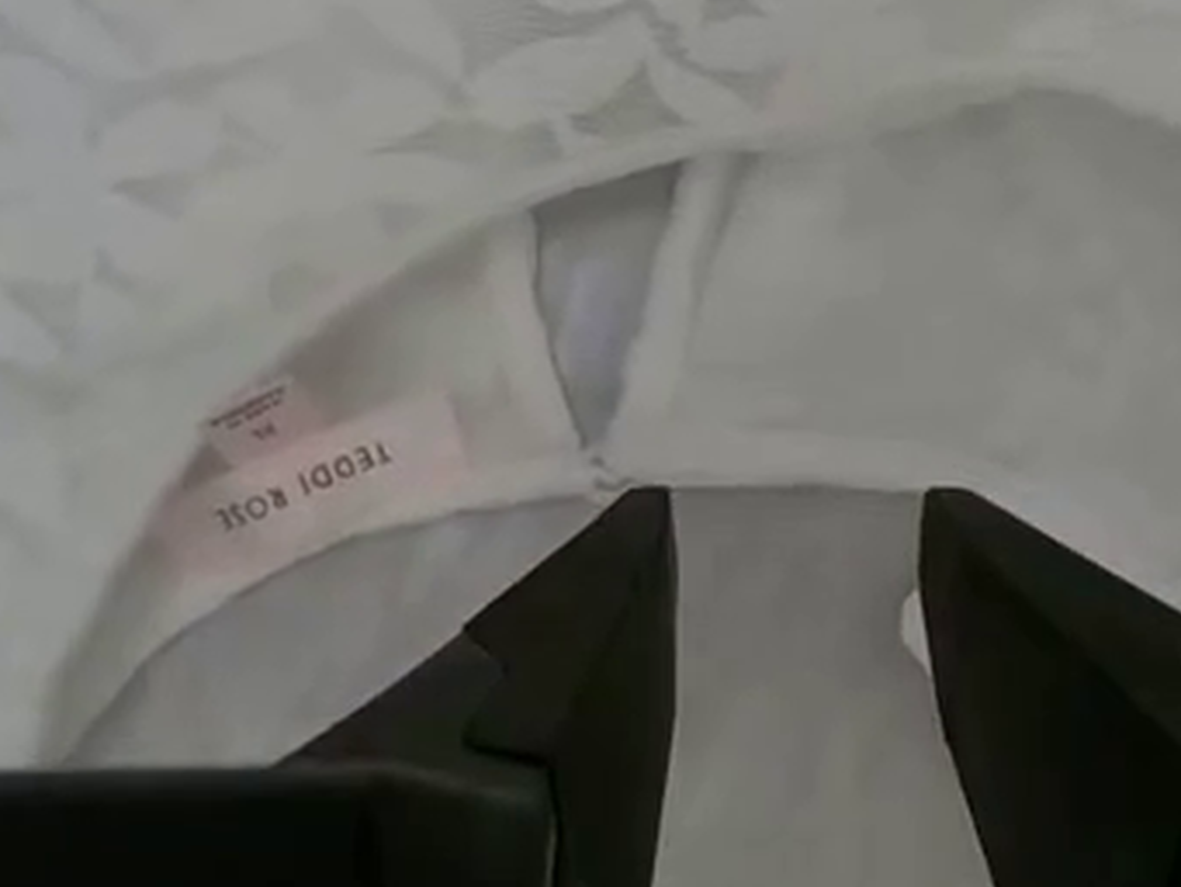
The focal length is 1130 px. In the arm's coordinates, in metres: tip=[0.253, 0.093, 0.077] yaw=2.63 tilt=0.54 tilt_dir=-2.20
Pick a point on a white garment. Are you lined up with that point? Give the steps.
White garment: at (109, 22)
Spot straight below the gripper: (728, 554)
Gap right in the image ≈ -0.095 m
Gap up in the image ≈ 0.079 m
Image right, in the arm's axes = (cos(yaw), sin(yaw)) = (cos(2.63), sin(2.63)) = (-0.872, 0.490)
Image up, in the arm's axes = (-sin(yaw), cos(yaw)) = (-0.490, -0.872)
Move = gap right × image right + gap up × image up = -0.095 × (-0.872, 0.490) + 0.079 × (-0.490, -0.872) = (0.044, -0.115) m
Target = tip + move = (0.253, 0.093) + (0.044, -0.115) = (0.297, -0.022) m
Length of the move = √(0.044² + (-0.115)²) = 0.123 m
Lined up (within 0.02 m)? 0.123 ≥ 0.02, so no
